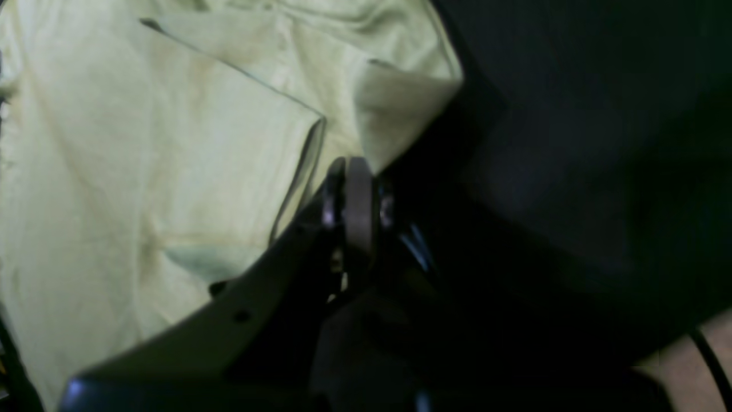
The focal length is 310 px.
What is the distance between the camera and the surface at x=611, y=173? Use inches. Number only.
3.8
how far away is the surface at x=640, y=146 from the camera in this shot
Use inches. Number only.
3.6
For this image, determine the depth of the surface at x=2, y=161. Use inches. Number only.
10.2
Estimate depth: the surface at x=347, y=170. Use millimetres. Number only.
100
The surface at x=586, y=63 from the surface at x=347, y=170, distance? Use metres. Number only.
0.079
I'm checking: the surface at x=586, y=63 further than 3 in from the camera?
yep
